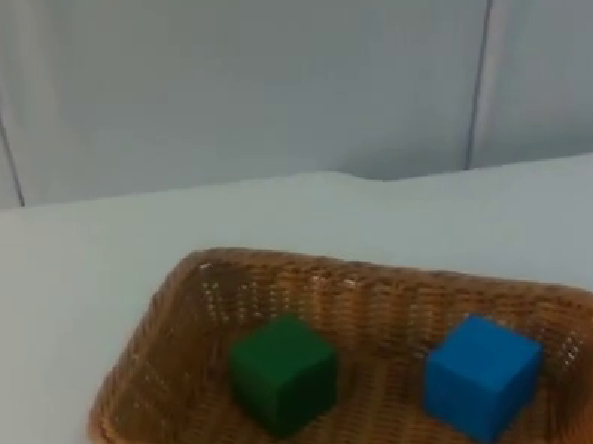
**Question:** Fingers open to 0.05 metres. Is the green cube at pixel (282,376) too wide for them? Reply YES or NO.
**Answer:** YES

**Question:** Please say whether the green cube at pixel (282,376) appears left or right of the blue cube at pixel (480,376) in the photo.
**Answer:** left

